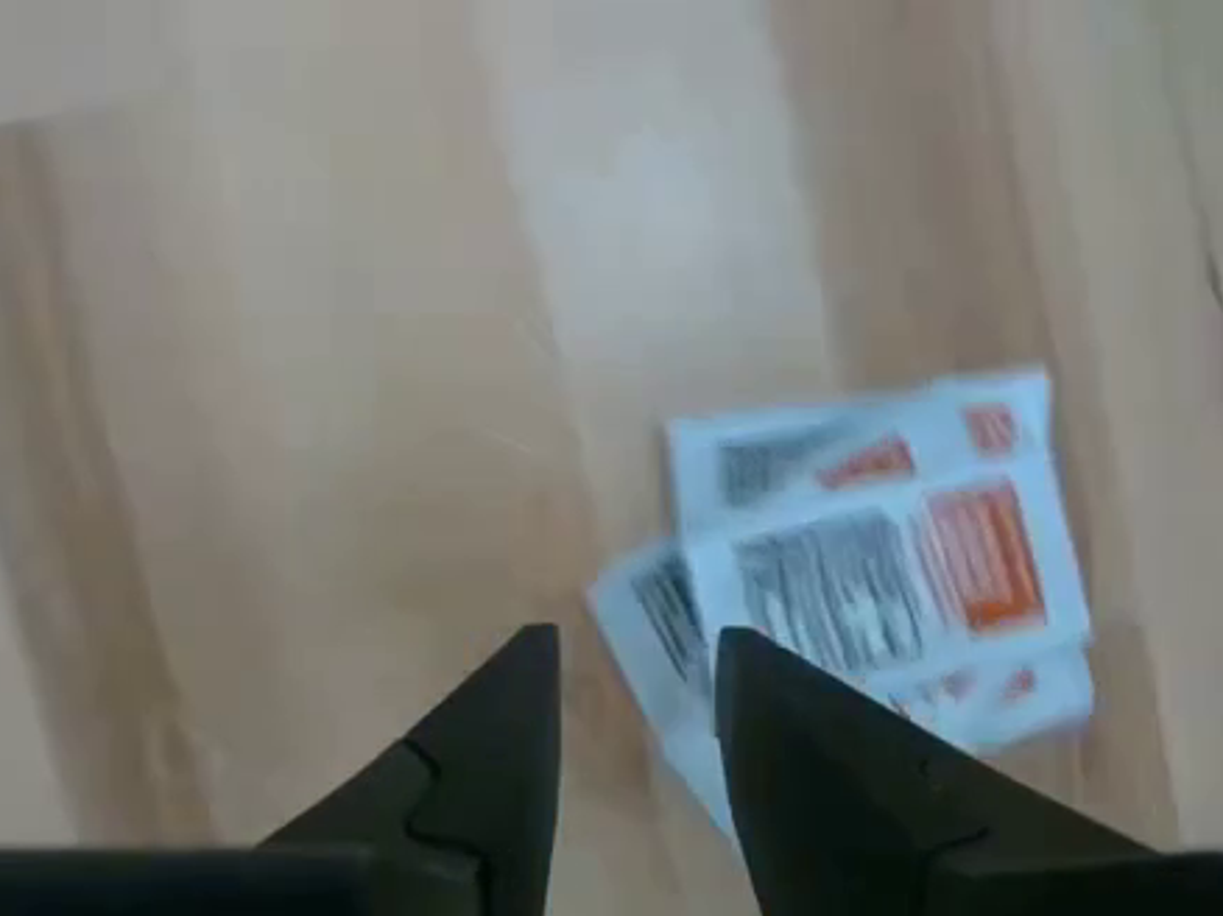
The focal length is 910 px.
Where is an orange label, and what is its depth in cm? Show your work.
Location: (984, 562)
Opposite edges: (971, 493), (998, 630)
Size in the image = √((998 - 971)² + (630 - 493)²) = 140 px
Physical size ≈ 2.4 cm
Distance = focal length · physical size / size in the image = 910 · 2.4 / 140 = 15.6 cm
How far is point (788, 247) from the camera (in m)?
0.146
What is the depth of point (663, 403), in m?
0.145
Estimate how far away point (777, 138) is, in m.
0.145
